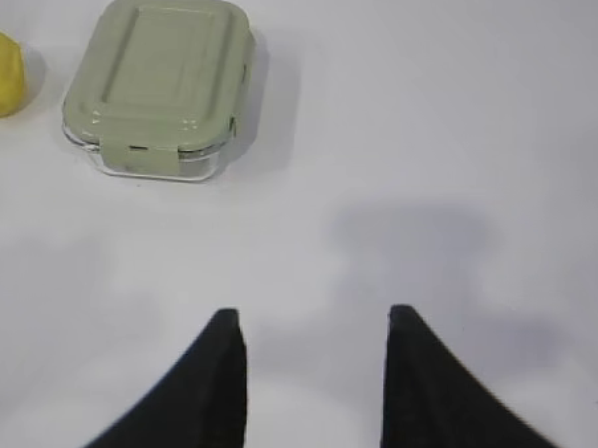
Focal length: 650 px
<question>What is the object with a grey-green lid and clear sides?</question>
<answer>A food storage container</answer>
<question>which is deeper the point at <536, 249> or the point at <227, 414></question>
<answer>The point at <536, 249>, it's more distant.</answer>
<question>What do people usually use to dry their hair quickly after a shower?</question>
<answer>A hair dryer</answer>
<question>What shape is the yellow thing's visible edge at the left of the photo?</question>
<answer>Rounded</answer>
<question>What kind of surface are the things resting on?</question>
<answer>A plain white surface</answer>
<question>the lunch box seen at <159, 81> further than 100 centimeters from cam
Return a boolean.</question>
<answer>false</answer>
